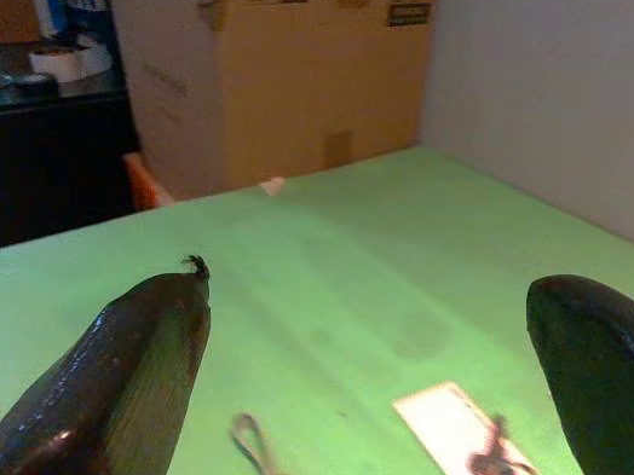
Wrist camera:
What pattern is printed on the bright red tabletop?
The tabletop is plain green, not red.
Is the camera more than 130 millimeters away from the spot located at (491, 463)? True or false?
true
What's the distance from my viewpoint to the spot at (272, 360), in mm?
Roughly 358 millimeters.
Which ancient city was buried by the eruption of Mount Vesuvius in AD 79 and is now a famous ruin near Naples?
The city was Pompeii.
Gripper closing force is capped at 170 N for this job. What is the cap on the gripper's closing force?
The gripper's closing force is capped at 170 N.
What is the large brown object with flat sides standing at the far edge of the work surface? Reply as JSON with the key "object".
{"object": "cardboard box"}
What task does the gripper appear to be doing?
Reaching for small items on a table
